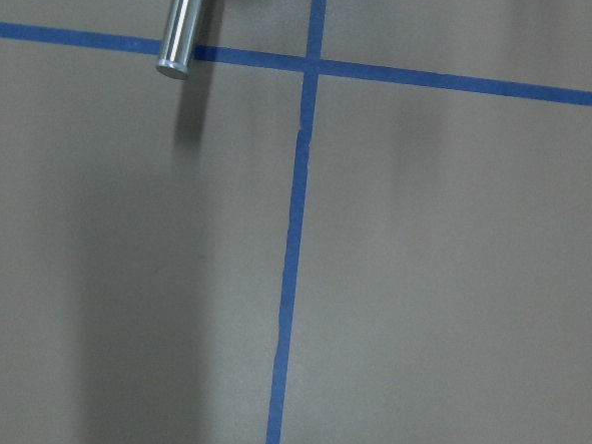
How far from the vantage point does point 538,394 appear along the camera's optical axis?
33.8 cm

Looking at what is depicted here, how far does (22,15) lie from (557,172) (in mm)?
380

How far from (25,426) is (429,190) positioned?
328 millimetres

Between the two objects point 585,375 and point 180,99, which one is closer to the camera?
point 180,99

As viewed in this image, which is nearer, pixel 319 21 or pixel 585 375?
pixel 319 21

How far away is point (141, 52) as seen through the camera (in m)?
0.31

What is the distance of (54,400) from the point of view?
32.5 centimetres

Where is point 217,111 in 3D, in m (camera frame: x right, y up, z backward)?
(-0.053, 0.075, -0.316)

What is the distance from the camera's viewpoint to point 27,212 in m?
0.32

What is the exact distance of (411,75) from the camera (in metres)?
0.32

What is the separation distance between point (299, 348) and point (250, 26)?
0.22 metres

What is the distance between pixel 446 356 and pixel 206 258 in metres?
0.19

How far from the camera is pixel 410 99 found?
32.0cm

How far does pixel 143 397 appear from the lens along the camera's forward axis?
0.33 metres

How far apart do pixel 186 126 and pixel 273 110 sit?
60 mm

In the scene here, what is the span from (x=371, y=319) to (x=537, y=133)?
17.6 cm

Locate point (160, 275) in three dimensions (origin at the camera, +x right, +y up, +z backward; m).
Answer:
(-0.093, -0.037, -0.322)

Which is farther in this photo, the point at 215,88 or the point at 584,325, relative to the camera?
the point at 584,325

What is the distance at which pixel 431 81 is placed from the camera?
1.049 feet

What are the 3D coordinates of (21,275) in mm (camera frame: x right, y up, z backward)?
(-187, -36, -318)

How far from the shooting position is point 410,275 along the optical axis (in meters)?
0.33
